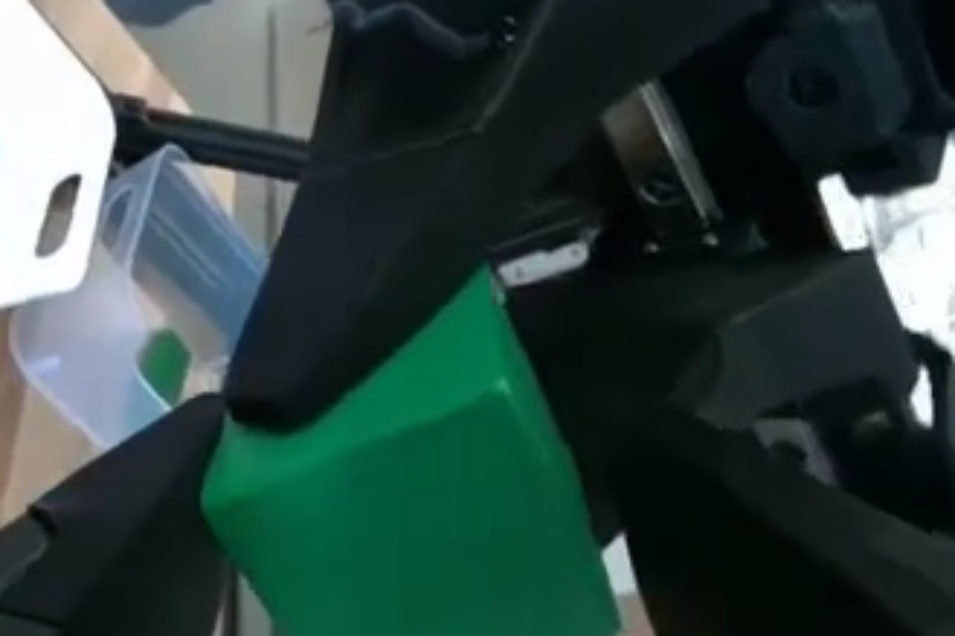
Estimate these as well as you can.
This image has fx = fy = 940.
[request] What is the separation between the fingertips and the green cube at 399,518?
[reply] My estimate: 2.0 cm.
